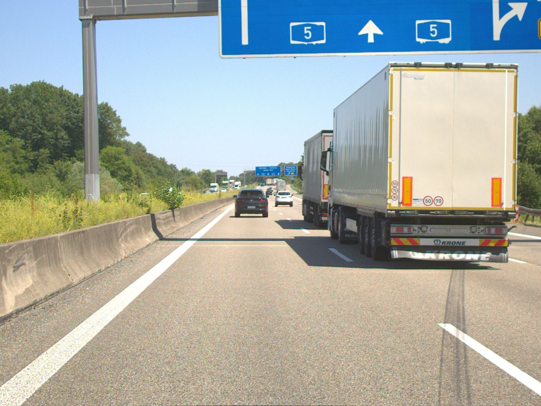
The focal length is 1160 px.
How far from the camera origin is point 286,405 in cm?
832

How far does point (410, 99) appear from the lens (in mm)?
21507

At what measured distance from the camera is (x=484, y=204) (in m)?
21.5

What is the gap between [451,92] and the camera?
21.5 metres

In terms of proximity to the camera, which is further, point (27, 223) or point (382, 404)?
point (27, 223)

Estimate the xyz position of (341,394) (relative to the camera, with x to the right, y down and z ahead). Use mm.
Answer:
(532, 1428, 8706)

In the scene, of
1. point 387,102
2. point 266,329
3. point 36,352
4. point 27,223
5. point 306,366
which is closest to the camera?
point 306,366

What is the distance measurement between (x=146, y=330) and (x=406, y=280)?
822cm

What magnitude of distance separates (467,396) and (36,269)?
817 cm

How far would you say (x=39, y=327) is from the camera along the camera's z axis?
12701mm

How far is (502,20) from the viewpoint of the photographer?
34.5 metres

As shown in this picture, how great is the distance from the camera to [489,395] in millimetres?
8748

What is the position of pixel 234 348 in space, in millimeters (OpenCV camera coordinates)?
(-357, 1419, 11410)

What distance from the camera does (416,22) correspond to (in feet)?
113

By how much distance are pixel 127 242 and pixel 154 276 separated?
621 centimetres

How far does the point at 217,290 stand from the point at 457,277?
17.5 ft

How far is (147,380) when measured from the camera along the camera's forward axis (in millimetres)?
9342

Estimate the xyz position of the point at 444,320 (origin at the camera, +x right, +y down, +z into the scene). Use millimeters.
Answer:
(2076, 1395, 13868)

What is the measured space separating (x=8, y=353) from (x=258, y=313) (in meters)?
4.41

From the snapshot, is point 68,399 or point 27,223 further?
point 27,223

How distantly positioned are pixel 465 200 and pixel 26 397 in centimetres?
1418

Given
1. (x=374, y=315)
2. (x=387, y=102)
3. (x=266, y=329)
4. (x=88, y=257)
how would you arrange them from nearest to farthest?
1. (x=266, y=329)
2. (x=374, y=315)
3. (x=88, y=257)
4. (x=387, y=102)

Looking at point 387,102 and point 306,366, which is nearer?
point 306,366
